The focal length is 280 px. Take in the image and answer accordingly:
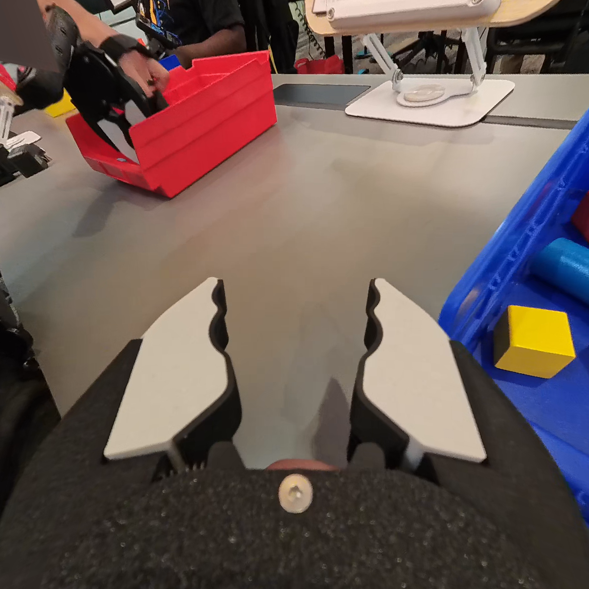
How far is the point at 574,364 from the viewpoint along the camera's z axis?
0.557ft

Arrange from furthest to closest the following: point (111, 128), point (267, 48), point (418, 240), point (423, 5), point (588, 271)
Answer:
point (267, 48), point (111, 128), point (423, 5), point (418, 240), point (588, 271)

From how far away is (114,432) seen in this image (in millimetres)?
62

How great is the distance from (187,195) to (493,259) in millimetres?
421

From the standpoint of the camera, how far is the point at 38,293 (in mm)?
347

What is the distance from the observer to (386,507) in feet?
0.152

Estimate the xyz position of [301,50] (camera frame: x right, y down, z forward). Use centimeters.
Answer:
(8.8, -274.6, 320.0)

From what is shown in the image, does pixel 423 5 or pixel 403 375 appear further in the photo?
pixel 423 5

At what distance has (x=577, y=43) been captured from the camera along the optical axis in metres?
1.012

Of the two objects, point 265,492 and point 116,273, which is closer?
point 265,492

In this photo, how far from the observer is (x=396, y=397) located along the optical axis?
0.229ft

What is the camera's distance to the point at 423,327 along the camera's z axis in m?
0.094

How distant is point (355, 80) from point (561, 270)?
61.6cm

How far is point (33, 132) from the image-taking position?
1057 mm

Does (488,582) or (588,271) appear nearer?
(488,582)

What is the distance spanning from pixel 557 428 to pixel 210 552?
198 mm

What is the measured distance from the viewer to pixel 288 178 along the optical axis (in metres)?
0.399

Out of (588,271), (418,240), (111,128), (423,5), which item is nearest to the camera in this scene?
(588,271)

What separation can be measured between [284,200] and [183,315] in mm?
298

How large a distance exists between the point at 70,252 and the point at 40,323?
5.02 inches

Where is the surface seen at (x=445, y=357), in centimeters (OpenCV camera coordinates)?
(4.5, 1.9, 8.2)

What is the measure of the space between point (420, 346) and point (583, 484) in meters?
0.089

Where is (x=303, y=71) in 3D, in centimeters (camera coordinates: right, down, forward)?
(8.7, -189.5, 241.3)
